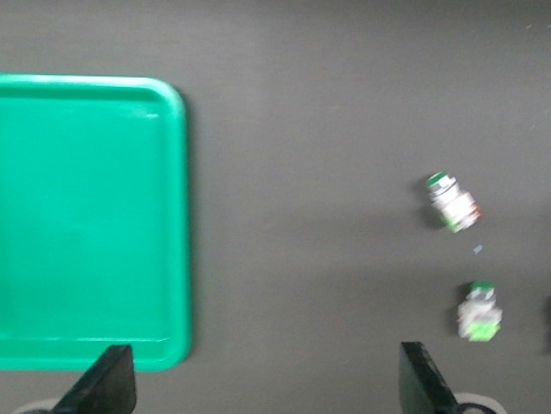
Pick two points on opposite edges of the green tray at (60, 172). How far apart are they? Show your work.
True size ≈ 33.3 cm
Edges: (53, 75), (61, 368)
Size in the image = √((61 − 53)² + (368 − 75)²) = 293 px
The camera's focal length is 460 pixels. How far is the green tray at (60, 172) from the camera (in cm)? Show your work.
Distance = focal length × true size ÷ size in the image = 460 × 33.3 ÷ 293 = 52.3 cm
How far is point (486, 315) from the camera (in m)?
0.530
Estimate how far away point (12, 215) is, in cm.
52.1
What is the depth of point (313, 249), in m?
0.539
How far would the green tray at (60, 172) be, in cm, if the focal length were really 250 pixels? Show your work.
Distance = focal length × true size ÷ size in the image = 250 × 33.3 ÷ 293 = 28.4 cm
